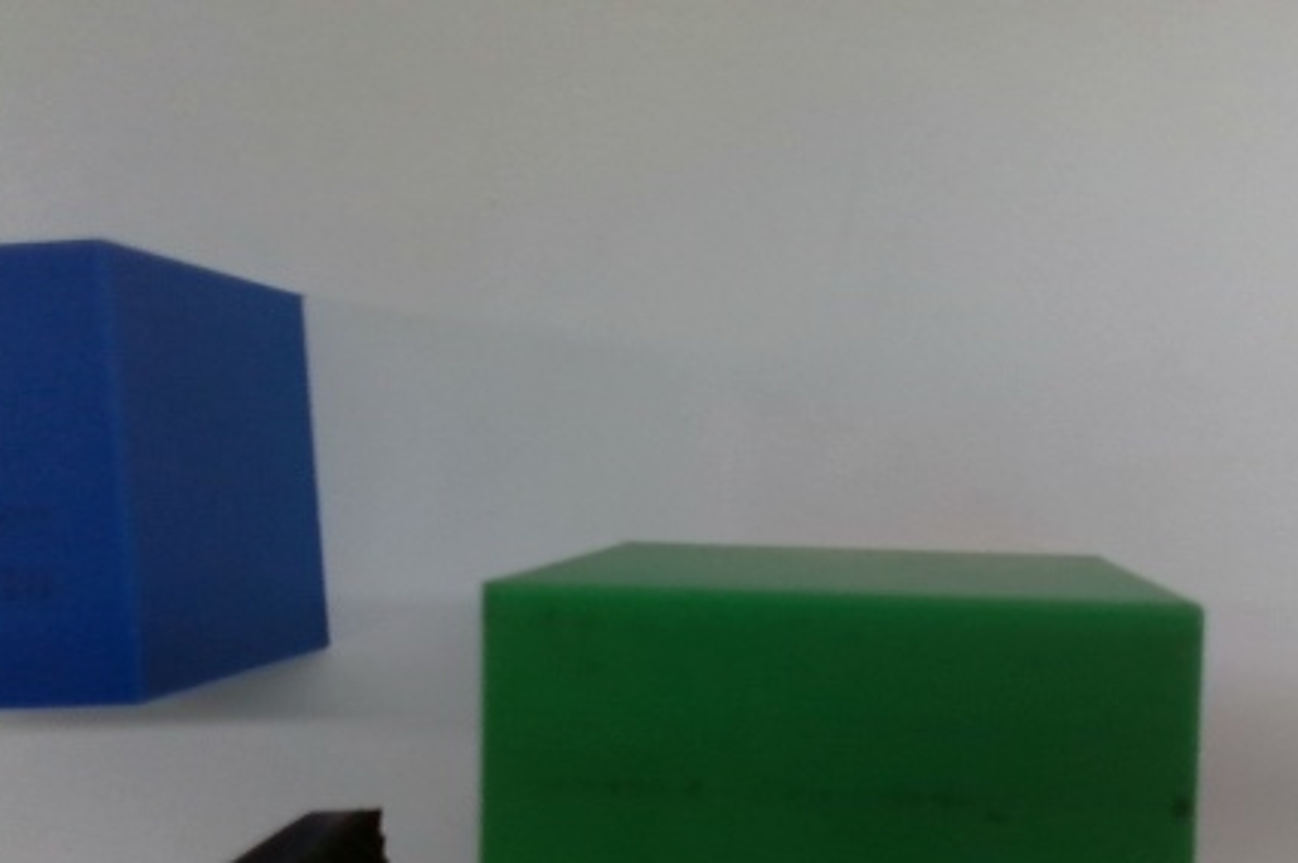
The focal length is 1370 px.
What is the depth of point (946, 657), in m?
0.107
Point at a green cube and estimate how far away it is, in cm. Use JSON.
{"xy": [840, 749], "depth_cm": 10.7}
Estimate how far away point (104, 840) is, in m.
0.190
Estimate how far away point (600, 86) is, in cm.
18.6
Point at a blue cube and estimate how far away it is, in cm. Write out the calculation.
Pixel: (89, 551)
Edges: (79, 241), (93, 703)
Size in the image = √((93 - 79)² + (703 - 241)²) = 462 px
Real size ≈ 4.9 cm
Distance from the camera = focal length · real size / size in the image = 1370 · 4.9 / 462 = 14.5 cm
